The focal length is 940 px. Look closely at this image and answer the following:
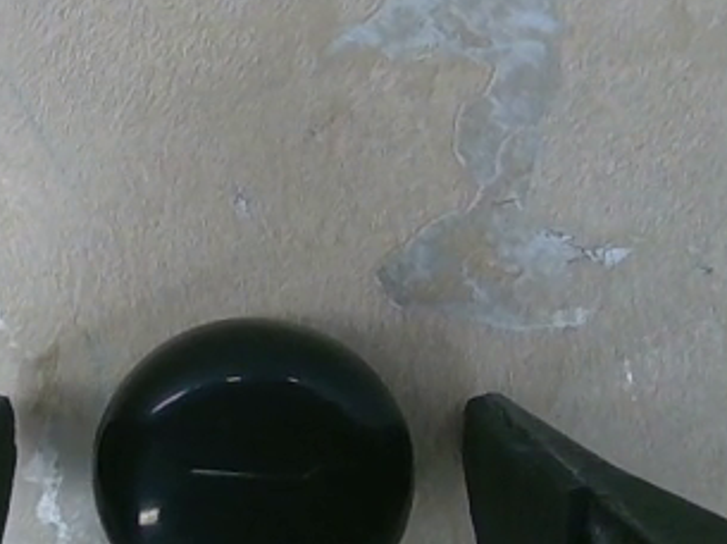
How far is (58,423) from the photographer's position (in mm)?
152

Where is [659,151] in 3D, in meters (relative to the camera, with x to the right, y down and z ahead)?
(0.044, -0.018, 0.148)

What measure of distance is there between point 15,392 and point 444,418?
2.81 inches

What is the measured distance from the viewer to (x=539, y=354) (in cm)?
15.4

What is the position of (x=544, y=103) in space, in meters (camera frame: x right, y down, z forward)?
(0.027, -0.025, 0.146)

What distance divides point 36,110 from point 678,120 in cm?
9.7

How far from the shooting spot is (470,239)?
14.9 cm

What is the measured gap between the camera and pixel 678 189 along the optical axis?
0.150 m

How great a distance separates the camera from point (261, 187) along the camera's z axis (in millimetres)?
146

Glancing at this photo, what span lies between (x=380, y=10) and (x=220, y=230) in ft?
0.134

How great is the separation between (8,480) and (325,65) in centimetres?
8.0

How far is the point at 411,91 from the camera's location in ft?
0.473

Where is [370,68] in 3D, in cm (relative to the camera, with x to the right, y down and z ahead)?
(0.1, -3.0, 14.3)

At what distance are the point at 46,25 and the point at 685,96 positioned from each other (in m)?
0.096

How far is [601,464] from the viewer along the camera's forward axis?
0.115 meters

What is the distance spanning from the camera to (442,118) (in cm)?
14.5

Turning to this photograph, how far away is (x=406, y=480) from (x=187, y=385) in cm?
3.6

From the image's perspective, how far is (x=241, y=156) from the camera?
14.5 centimetres
